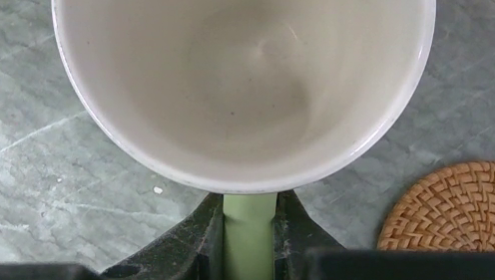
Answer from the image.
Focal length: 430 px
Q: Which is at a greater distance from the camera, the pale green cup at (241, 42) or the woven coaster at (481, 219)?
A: The woven coaster.
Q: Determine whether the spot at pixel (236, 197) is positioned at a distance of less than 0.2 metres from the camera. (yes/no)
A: Yes.
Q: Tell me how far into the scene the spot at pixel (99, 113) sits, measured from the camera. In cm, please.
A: Roughly 8.9 centimetres.
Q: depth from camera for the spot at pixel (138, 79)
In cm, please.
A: Roughly 11.0 centimetres.
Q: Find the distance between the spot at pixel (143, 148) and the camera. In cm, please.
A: Roughly 9.1 centimetres.
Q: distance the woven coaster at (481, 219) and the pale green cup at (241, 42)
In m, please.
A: Roughly 0.154 metres.
